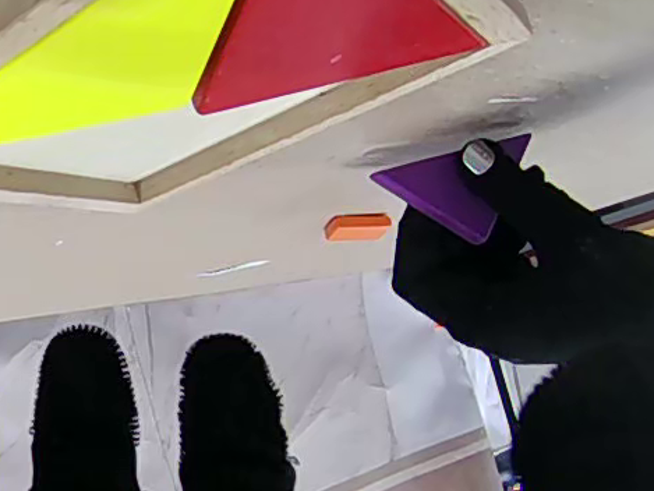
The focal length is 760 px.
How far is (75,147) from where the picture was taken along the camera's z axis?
25.6cm

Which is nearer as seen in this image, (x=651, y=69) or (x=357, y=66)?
(x=357, y=66)

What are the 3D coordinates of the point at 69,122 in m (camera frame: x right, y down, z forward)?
(-0.072, -0.036, 0.211)

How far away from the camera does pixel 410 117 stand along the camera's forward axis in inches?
14.45

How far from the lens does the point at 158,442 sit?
0.781 meters

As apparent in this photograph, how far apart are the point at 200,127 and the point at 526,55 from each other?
0.422 ft

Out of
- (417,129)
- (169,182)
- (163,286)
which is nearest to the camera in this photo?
(169,182)

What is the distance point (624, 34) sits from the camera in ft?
1.126

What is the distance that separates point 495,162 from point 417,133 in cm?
4.3

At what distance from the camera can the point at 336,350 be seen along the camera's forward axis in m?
1.085

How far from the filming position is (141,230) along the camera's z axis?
425 millimetres

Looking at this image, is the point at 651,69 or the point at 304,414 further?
the point at 304,414

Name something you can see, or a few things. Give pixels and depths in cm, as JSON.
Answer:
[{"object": "tray", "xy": [9, 28], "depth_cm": 15.7}]

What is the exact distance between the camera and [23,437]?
2.096ft

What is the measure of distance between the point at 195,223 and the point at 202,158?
141 mm

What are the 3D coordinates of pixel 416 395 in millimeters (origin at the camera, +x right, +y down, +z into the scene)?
(123, 224, 1198)

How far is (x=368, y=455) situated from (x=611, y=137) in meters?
0.634

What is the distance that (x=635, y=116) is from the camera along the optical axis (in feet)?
1.684
